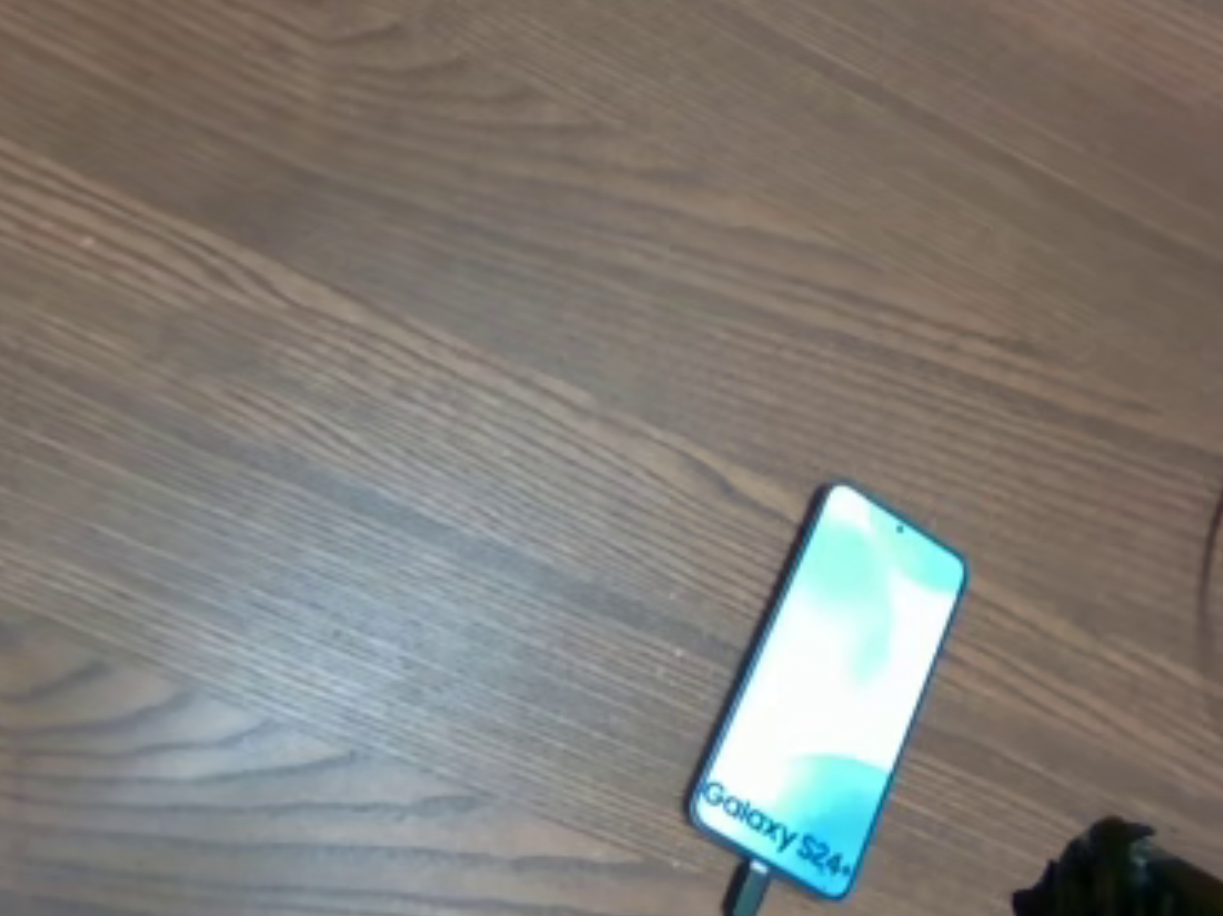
The phone at (794, 784) has a depth from the camera of 42.4 cm.
The longest visible dimension of the phone at (794, 784) is 15.3 cm.
